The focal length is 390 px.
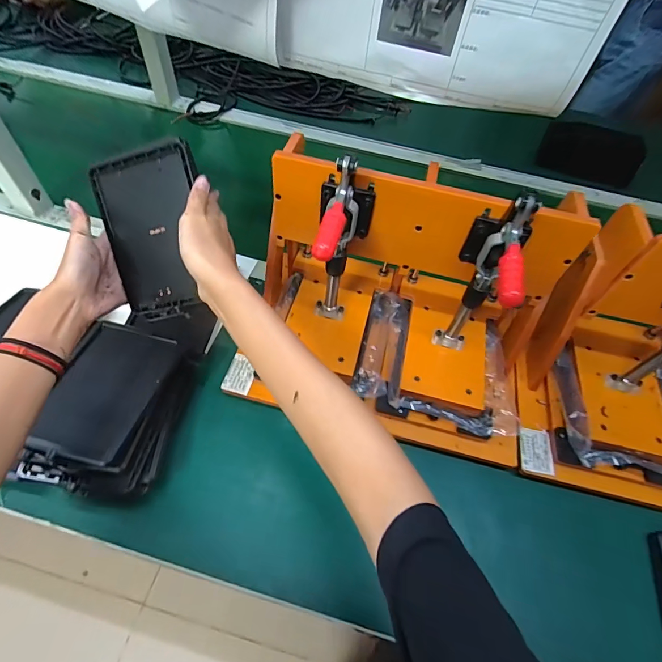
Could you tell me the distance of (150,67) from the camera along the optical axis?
0.85 metres

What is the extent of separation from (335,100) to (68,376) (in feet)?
2.87

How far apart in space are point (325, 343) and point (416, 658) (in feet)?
1.08

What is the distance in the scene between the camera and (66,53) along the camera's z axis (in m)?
1.02

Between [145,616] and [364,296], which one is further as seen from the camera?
[145,616]

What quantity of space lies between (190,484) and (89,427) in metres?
0.14

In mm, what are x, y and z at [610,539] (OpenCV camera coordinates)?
(326, 244, 450)

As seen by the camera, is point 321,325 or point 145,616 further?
point 145,616

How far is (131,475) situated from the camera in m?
0.40

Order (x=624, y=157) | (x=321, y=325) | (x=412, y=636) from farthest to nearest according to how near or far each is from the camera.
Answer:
(x=624, y=157) → (x=321, y=325) → (x=412, y=636)

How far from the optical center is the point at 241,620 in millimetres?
950

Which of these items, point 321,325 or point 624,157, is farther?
point 624,157

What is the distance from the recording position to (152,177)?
1.347 feet

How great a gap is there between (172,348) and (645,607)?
1.960ft

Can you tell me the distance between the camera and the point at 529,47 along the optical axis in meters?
0.34

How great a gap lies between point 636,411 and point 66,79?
4.442ft

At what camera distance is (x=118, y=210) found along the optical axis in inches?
16.72

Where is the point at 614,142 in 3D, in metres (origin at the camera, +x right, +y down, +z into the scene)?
(0.589, -0.392, 0.800)

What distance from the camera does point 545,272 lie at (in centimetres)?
42.9

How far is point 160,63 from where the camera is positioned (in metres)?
0.85

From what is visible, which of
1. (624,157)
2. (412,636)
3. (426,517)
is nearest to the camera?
(412,636)

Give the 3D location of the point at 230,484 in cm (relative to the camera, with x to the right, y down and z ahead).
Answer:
(-12.5, 19.2, 48.0)

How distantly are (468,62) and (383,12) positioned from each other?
0.293ft
